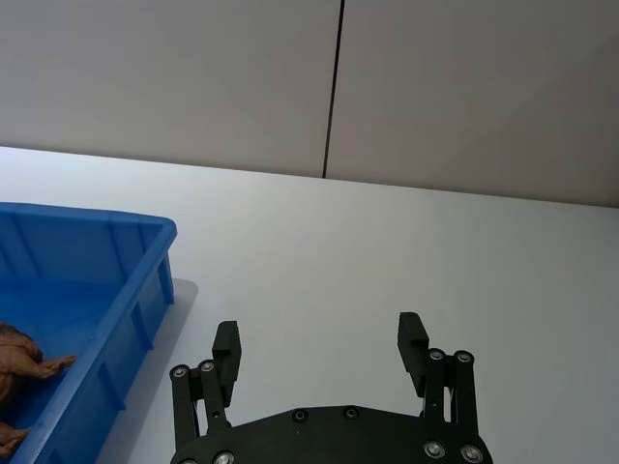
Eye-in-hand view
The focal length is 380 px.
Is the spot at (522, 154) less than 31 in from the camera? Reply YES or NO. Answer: YES
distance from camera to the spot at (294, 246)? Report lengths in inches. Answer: about 15.7 in
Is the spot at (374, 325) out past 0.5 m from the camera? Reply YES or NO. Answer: NO
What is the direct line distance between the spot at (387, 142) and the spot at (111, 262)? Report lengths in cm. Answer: about 35.7 cm
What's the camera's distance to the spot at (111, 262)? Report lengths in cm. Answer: about 31.6 cm
